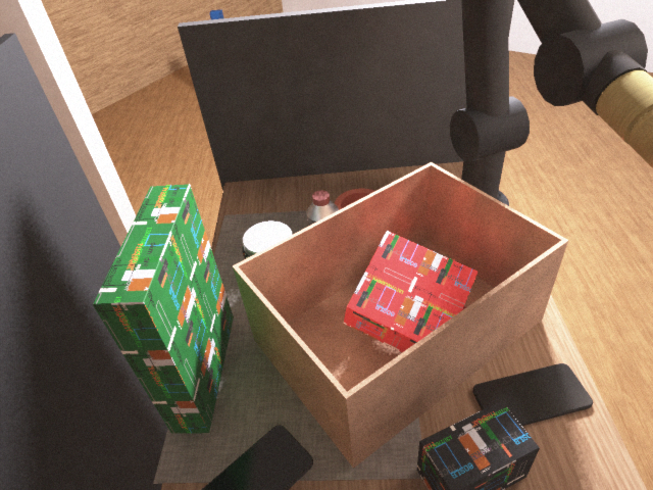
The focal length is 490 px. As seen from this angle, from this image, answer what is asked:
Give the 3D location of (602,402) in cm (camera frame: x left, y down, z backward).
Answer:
(-37.7, 21.5, -67.4)

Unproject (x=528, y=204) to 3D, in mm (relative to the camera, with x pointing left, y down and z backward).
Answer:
(-999, -200, -2447)

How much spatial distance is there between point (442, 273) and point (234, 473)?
1.272 ft

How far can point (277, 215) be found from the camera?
3.393 ft

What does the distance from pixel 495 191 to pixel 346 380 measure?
1.488 feet

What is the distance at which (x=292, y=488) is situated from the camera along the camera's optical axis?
0.625 metres

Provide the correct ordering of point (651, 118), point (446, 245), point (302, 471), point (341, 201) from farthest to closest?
point (341, 201) → point (446, 245) → point (302, 471) → point (651, 118)

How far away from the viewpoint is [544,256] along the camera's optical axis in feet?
2.131

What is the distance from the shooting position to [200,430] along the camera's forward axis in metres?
0.683

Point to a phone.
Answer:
(536,393)

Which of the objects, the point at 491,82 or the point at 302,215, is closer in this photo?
the point at 491,82

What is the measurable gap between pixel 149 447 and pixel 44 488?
476 millimetres

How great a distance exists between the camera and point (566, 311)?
76.65 inches

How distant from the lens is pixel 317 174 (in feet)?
3.738

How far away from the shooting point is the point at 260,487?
2.034 ft

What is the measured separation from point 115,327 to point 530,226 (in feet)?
1.833

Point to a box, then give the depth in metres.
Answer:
[407,293], 0.689 metres

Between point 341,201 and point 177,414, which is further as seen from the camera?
point 341,201

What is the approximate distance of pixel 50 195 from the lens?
98.8 cm
